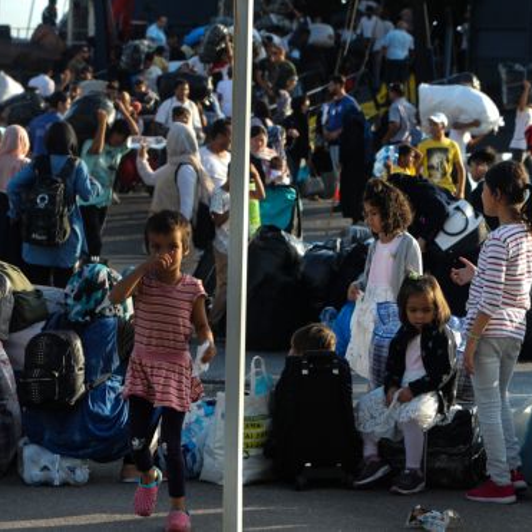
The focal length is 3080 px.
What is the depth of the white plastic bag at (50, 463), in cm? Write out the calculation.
Edge pixels: (18, 456), (88, 481)
Actual size ≈ 36.4 cm
Size in the image = sqrt((88 - 18)^2 + (481 - 456)^2) = 74 px
Depth = focal length * actual size / size in the image = 3080 * 36.4 / 74 = 1515.0 cm
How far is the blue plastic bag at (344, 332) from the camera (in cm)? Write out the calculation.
Edge pixels: (347, 301), (339, 354)
Actual size ≈ 34.6 cm
Size in the image = sqrt((347 - 339)^2 + (354 - 301)^2) = 54 px
Depth = focal length * actual size / size in the image = 3080 * 34.6 / 54 = 1973.5 cm
